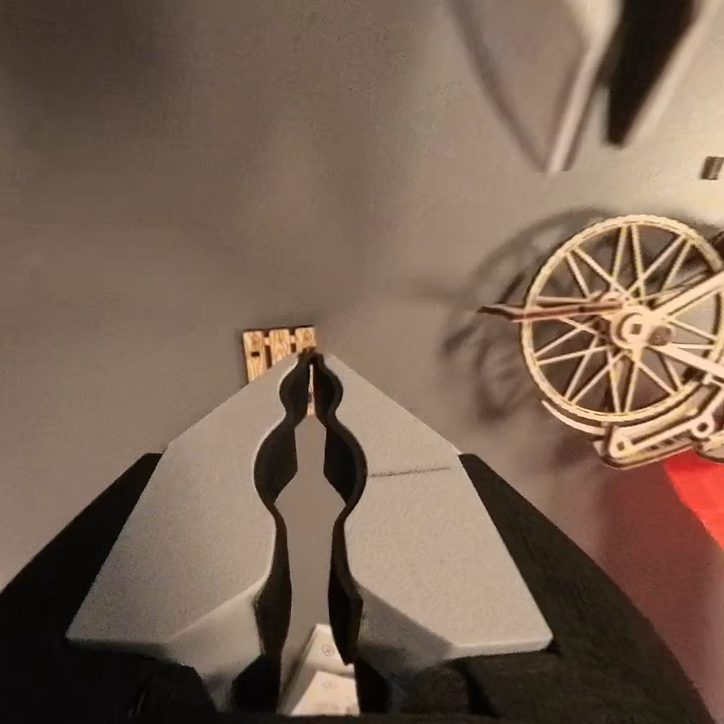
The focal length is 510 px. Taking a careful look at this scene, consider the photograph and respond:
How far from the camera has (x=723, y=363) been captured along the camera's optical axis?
180 mm

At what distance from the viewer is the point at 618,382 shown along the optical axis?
183mm

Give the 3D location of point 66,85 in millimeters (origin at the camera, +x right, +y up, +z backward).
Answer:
(-83, 76, -142)

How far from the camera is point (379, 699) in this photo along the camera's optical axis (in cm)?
23.6

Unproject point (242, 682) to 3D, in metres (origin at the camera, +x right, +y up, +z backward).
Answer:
(-0.063, -0.167, -0.245)

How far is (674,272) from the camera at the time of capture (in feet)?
0.578

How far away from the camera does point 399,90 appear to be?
0.516 ft

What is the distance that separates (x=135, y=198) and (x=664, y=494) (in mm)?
247

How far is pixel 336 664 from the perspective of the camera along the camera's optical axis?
0.803 ft

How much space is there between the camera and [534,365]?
0.177 m

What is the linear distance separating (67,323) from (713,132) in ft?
0.709

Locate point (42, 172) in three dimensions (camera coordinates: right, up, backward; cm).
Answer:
(-9.6, 5.5, -14.9)

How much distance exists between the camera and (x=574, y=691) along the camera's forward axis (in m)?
0.059

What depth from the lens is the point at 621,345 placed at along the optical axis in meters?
0.173
